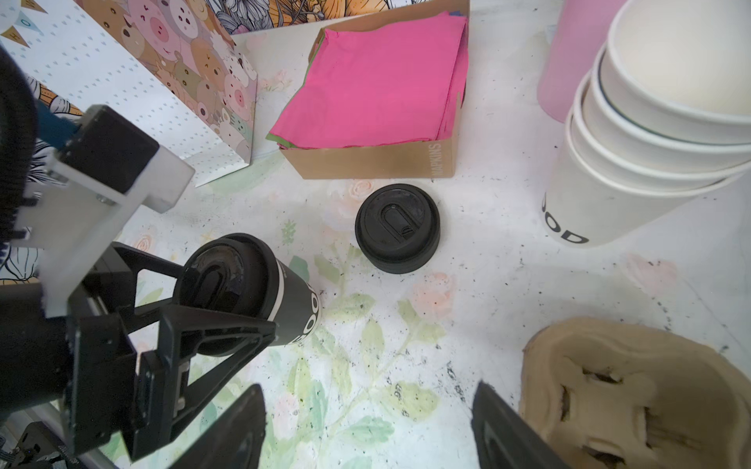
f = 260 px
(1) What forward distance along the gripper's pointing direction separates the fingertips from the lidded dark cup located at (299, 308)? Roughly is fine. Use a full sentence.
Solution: Moving straight along its axis, the tool tip reaches the level of the lidded dark cup located at (299, 308) after 12 cm.
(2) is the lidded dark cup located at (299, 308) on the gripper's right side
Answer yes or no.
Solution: No.
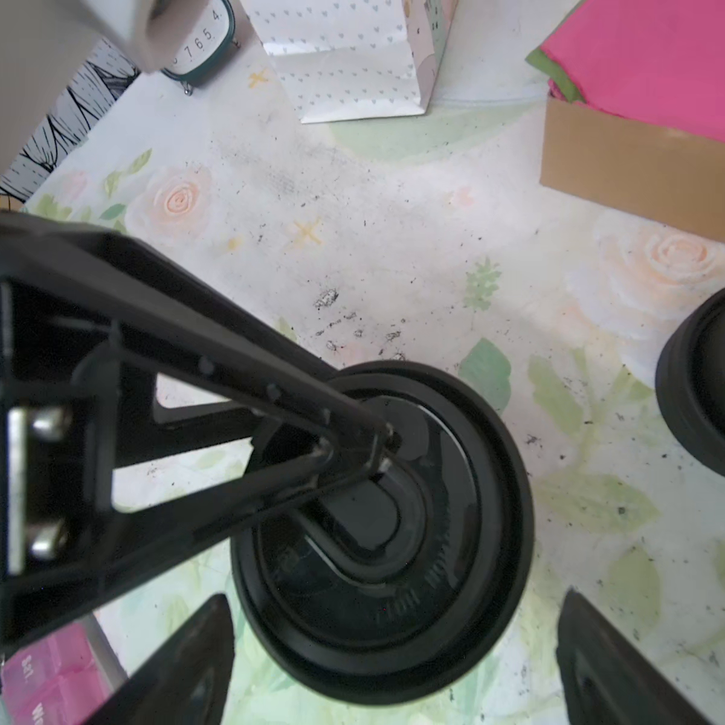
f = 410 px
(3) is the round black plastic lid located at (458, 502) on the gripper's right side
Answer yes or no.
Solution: Yes.
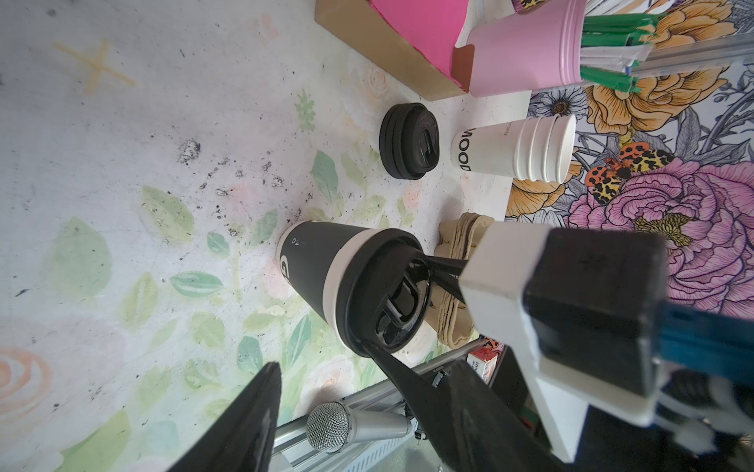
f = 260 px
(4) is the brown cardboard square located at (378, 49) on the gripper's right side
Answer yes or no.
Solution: Yes.
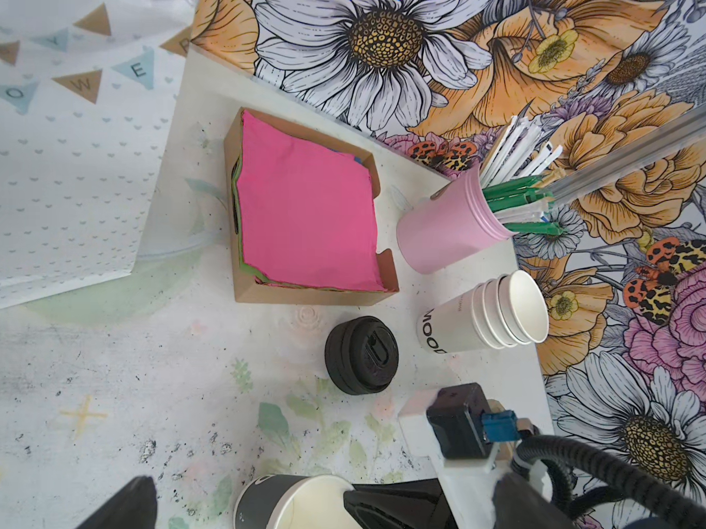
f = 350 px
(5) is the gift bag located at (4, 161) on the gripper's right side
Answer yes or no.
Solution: No.
